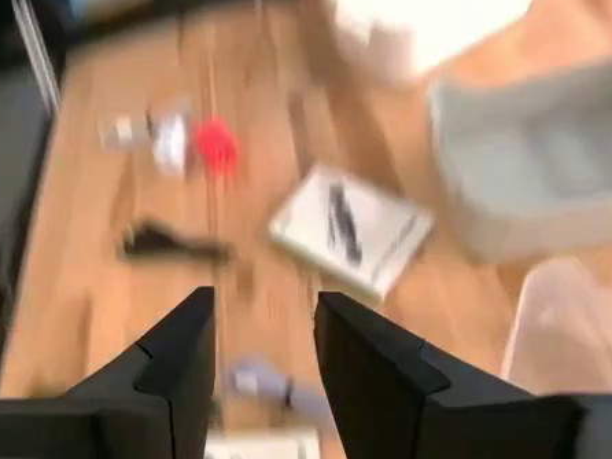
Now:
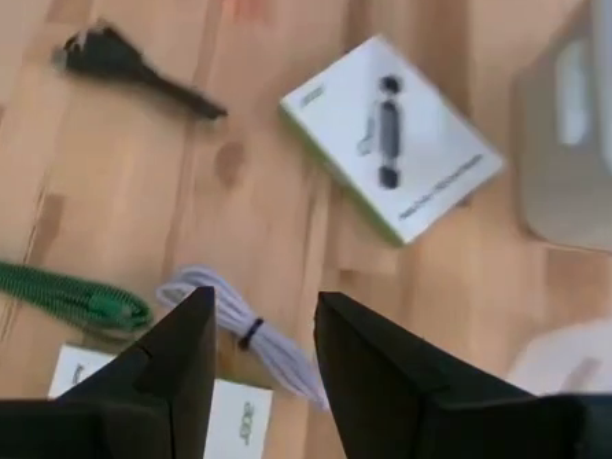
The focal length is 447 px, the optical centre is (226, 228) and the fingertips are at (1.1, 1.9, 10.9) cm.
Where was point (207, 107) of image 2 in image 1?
[222, 254]
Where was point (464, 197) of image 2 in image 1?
[414, 252]
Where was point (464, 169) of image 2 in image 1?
[406, 233]
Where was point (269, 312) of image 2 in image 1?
[298, 371]
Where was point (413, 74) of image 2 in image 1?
[350, 178]
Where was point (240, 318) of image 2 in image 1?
[279, 382]
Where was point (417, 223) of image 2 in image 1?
[384, 280]
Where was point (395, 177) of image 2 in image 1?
[359, 254]
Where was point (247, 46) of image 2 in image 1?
[238, 204]
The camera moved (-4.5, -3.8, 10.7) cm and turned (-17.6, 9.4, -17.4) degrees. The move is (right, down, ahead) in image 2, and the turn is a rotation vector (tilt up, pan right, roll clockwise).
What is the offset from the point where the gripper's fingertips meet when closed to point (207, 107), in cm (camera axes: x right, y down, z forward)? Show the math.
Same point in image 1: (222, 254)
Lens distortion: small
With the camera's turn undone = (222, 254) rotated by (17.6, -9.4, 17.4) degrees = (161, 101)
Shift in x = 161 - 207 = -46 px
Pixels from centre = 161 - 226 = -65 px
Depth = (focal length × move right - pixels from centre × move ahead) / shift = (447 × (-4.5) - (-65) × 10.7) / (-46) = (-2011.5 - (-695.5)) / (-46) = -1316 / (-46) = 28.6 cm
Right of the camera = (x - centre x) × depth / focal length = (207 - 226) × 28.6 / 447 = -1.2 cm
Down from the camera = (y - centre y) × depth / focal length = (107 - 228) × 28.6 / 447 = -7.7 cm
From the fingertips = (right, down, depth) - fingertips = (-1.2, -7.7, 28.6) - (1.1, 1.9, 10.9) = (-2.3, -9.6, 17.7) cm
Would closing now pinch that exact spot? no
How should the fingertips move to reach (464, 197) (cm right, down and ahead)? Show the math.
Same point in image 1: (414, 252)
Lens distortion: small
With the camera's turn undone = (414, 252) rotated by (17.6, -9.4, 17.4) degrees = (340, 160)
Shift in x = 340 - 464 = -124 px
Pixels from centre = 340 - 226 = 114 px
Depth = (focal length × move right - pixels from centre × move ahead) / shift = (447 × (-4.5) - 114 × 10.7) / (-124) = (-2011.5 - 1219.8) / (-124) = -3231.3 / (-124) = 26.1 cm
Right of the camera ≈ 14.1 cm
Down from the camera ≈ -1.8 cm
From the fingertips = (right, down, depth) - fingertips = (14.1, -1.8, 26.1) - (1.1, 1.9, 10.9) = (13.0, -3.7, 15.2) cm
Would closing now pinch that exact spot? no
